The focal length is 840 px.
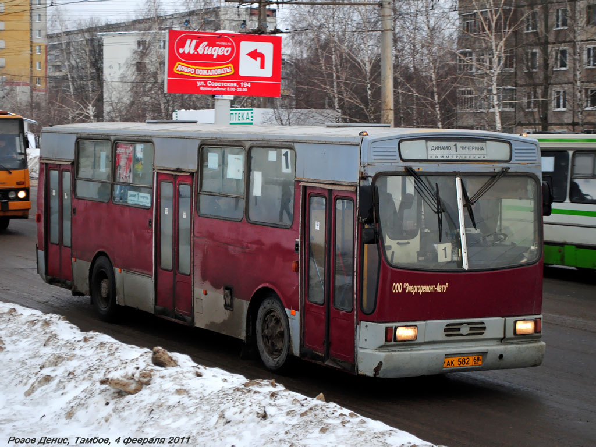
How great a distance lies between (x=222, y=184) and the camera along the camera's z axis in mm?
9641

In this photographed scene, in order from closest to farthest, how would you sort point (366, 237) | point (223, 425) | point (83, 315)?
point (223, 425), point (366, 237), point (83, 315)

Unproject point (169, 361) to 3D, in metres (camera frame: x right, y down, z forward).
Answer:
(-1.15, 1.22, 7.45)

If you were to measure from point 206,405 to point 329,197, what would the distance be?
8.25ft

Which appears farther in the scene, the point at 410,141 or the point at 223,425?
the point at 410,141

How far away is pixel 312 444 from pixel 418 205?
2826mm

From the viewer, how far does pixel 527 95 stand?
3888cm

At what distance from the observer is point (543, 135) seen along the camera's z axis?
16.9 m

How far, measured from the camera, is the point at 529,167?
8062mm

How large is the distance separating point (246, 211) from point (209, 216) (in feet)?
2.50

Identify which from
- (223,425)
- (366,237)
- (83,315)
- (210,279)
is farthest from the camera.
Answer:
(83,315)

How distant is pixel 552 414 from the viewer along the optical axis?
7188 mm

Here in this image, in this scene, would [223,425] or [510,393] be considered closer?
[223,425]

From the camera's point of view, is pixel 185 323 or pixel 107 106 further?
pixel 107 106

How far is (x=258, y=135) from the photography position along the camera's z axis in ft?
29.8

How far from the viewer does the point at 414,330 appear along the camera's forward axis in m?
7.39

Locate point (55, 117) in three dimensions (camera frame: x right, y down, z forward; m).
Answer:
(-18.57, -8.12, 64.06)

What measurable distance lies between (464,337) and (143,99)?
4927 centimetres

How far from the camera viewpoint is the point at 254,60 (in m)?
27.9

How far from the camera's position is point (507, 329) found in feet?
25.4

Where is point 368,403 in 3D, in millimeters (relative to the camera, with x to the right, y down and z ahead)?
(637, 1637, 7617)

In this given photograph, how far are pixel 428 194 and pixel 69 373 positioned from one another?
3540 millimetres

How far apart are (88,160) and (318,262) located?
5695 mm
